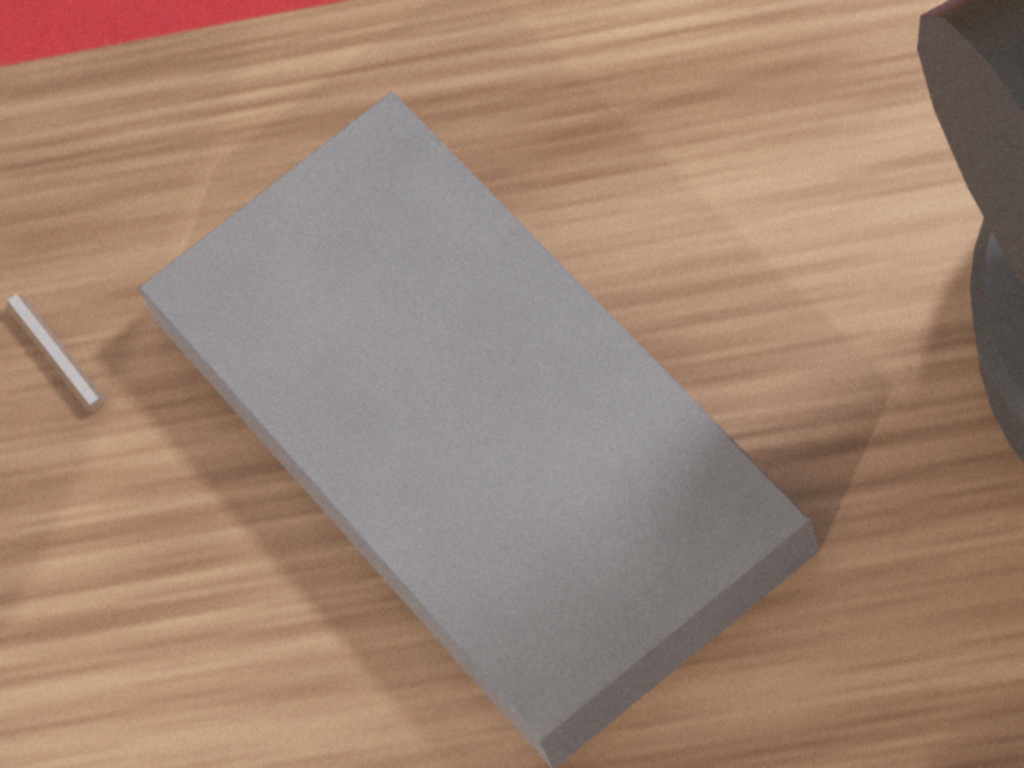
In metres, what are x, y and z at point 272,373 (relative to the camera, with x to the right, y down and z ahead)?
(-0.065, -0.003, 1.001)

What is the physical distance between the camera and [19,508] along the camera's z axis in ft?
3.354

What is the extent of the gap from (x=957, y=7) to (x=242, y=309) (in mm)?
248

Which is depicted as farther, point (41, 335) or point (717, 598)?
point (41, 335)

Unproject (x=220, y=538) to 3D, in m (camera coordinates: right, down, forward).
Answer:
(-0.080, 0.042, 1.007)

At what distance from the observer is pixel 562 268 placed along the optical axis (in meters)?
1.000

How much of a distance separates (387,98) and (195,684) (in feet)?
0.576

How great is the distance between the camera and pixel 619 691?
3.116ft

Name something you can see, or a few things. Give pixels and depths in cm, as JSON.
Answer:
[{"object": "box", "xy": [479, 427], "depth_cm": 98.2}]

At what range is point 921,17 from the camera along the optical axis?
2.856 ft

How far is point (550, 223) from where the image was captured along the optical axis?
1033 mm

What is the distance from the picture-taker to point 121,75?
3.552ft

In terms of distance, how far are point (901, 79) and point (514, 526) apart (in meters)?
0.178

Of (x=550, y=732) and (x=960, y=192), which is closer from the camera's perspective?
(x=550, y=732)

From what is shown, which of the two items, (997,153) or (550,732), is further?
(550,732)

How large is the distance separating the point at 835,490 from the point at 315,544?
0.142 metres

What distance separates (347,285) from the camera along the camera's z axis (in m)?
1.010

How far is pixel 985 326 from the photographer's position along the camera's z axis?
0.956 m
